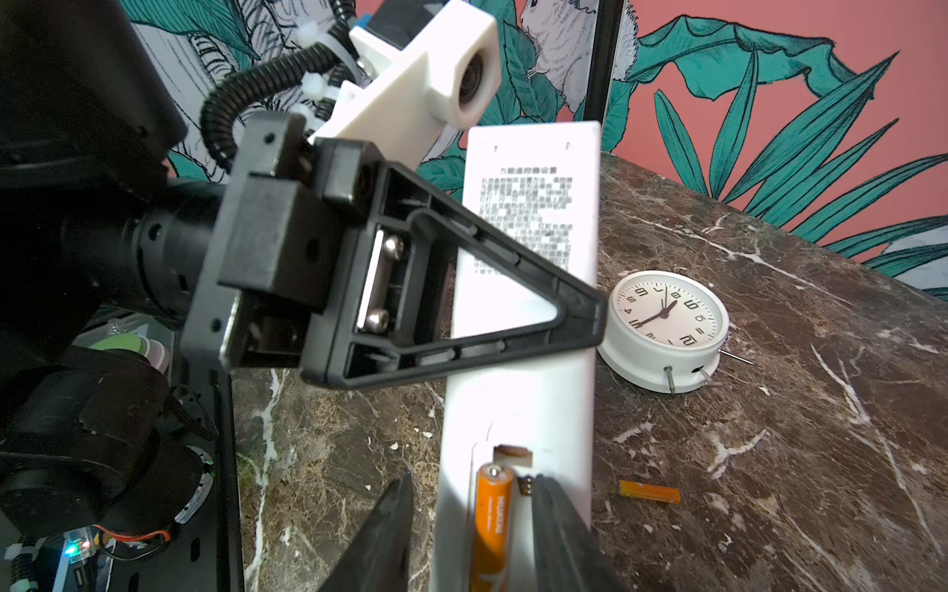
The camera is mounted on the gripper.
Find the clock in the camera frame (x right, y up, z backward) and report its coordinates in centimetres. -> (19.0, -1.1, -32.0)
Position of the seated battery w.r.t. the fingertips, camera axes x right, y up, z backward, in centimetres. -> (0.8, -0.8, 0.0)
